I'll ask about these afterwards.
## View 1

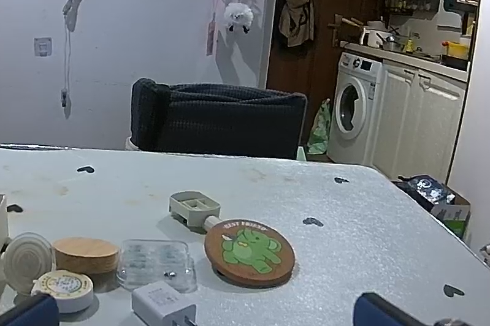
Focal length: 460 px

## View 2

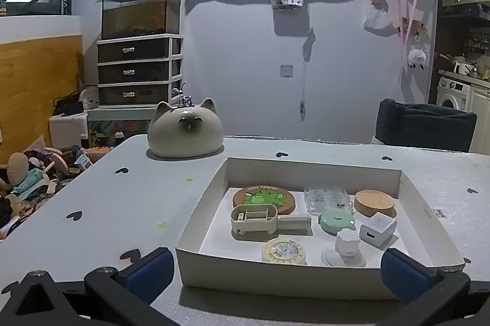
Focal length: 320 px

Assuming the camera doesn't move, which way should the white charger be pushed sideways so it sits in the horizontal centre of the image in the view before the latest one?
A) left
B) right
B)
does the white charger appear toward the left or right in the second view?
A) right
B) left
A)
